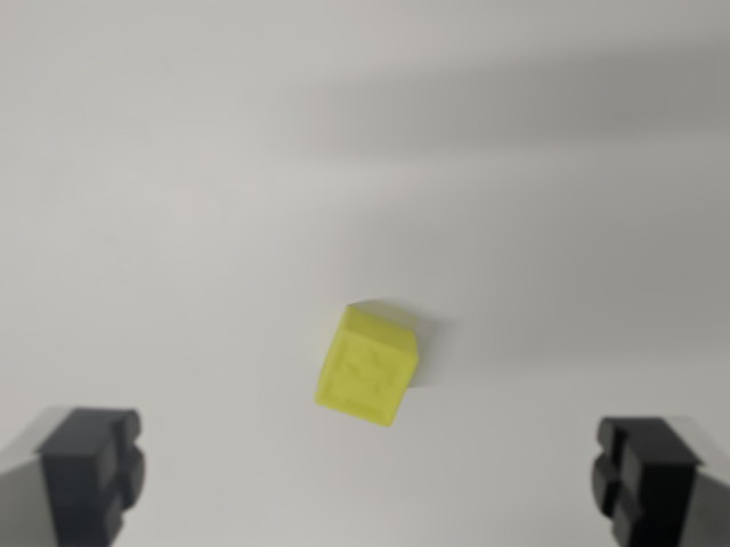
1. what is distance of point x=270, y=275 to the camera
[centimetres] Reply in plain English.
Along the camera's viewing axis, point x=270, y=275 is 41.2cm out.
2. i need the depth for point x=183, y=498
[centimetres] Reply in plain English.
In this image, the depth of point x=183, y=498 is roughly 45.9cm.
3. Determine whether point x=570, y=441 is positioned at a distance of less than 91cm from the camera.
yes
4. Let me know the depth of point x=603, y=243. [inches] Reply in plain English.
The estimated depth of point x=603, y=243 from the camera is 15.9in.
